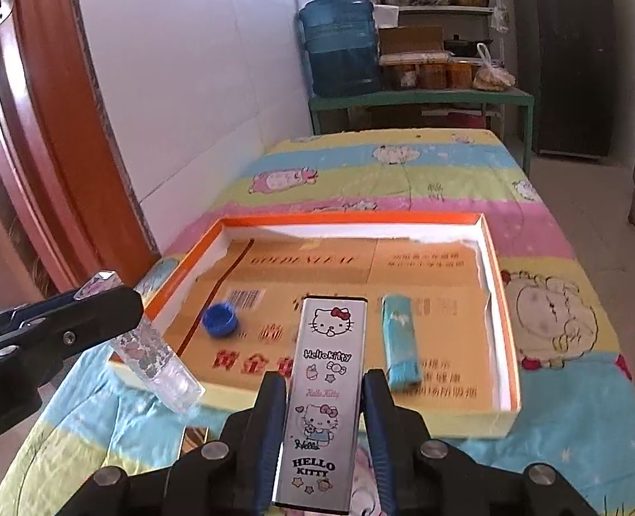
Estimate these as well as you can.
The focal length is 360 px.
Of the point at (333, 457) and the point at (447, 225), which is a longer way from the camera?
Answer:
the point at (447, 225)
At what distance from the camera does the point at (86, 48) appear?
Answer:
30.2cm
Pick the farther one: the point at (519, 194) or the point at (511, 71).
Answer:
the point at (511, 71)
